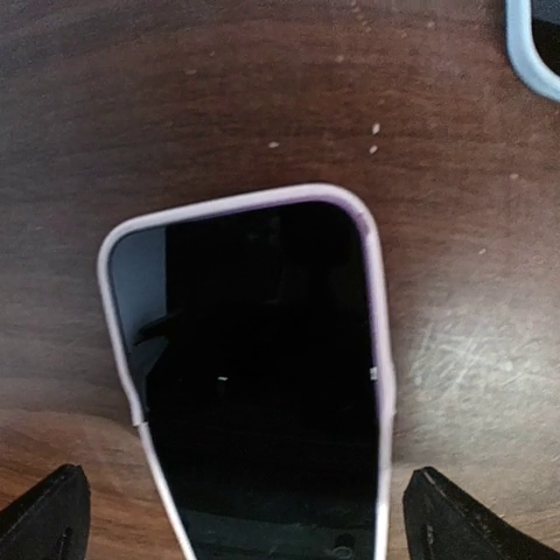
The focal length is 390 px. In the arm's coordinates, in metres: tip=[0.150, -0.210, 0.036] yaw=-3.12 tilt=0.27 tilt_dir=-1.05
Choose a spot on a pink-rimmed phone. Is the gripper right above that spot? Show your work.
Pink-rimmed phone: pixel (257, 373)
Spot straight below the gripper: (256, 451)
Gap right in the image ≈ 0.000 m
Gap up in the image ≈ 0.027 m
Image right, in the arm's axes = (cos(yaw), sin(yaw)) = (cos(-3.12), sin(-3.12)) = (-1.000, -0.022)
Image up, in the arm's axes = (-sin(yaw), cos(yaw)) = (0.022, -1.000)
Move = gap right · image right + gap up · image up = 0.000 · (-1.000, -0.022) + 0.027 · (0.022, -1.000) = (0.001, -0.027) m
Goal = tip + move = (0.150, -0.210) + (0.001, -0.027) = (0.151, -0.237) m
Length of the move = √(0.001² + (-0.027)²) = 0.027 m
Lined up (within 0.02 m)? 0.027 ≥ 0.02, so no
